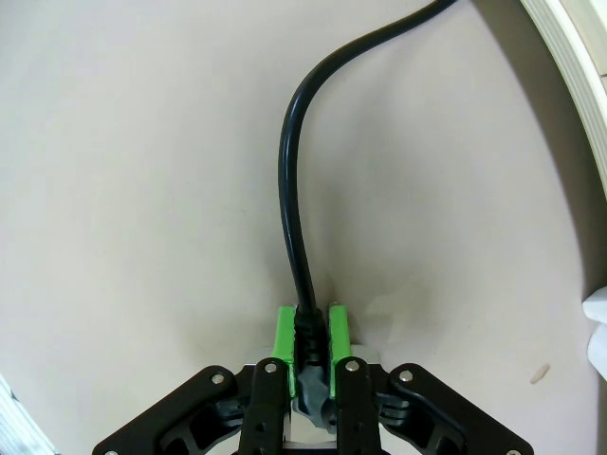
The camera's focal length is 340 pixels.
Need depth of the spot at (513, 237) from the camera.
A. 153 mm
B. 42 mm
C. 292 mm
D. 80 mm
A.
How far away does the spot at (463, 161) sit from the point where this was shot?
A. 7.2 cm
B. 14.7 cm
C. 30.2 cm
B.
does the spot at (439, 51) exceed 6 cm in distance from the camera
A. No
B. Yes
B.
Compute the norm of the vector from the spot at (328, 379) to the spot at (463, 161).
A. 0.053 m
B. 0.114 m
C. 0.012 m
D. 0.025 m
B.
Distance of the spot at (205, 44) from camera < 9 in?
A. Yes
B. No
A.
